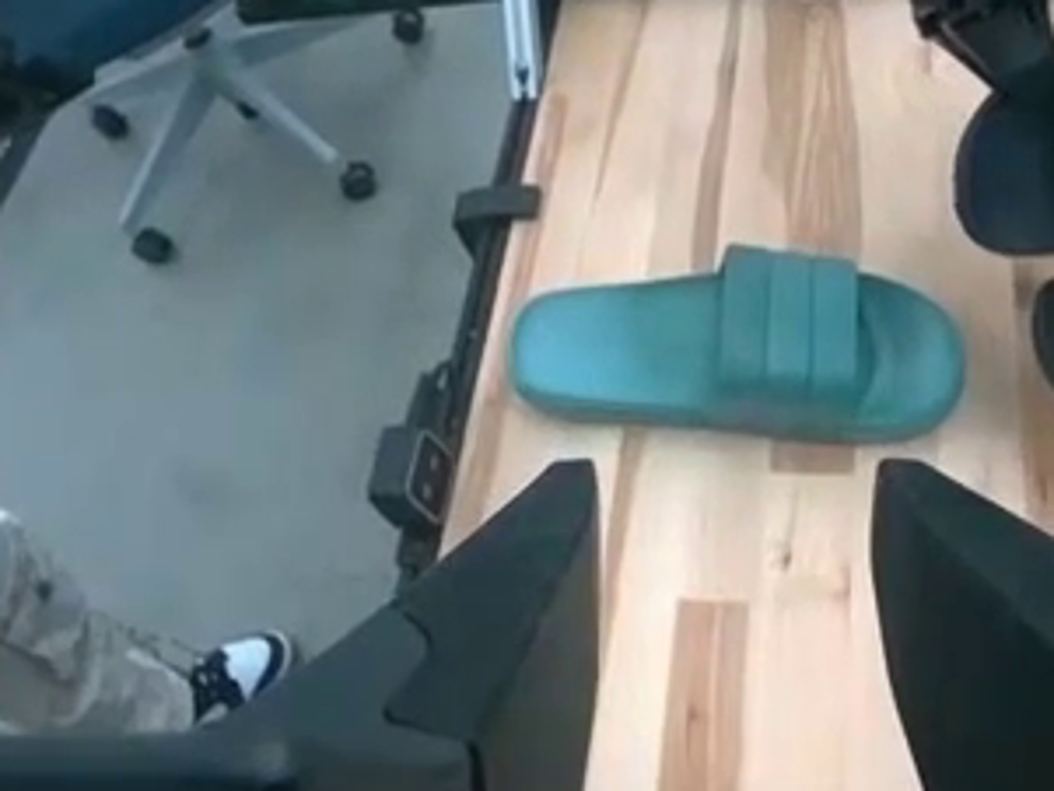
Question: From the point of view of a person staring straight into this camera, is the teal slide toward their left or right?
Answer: Left

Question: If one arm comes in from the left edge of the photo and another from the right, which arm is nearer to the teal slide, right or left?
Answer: Right

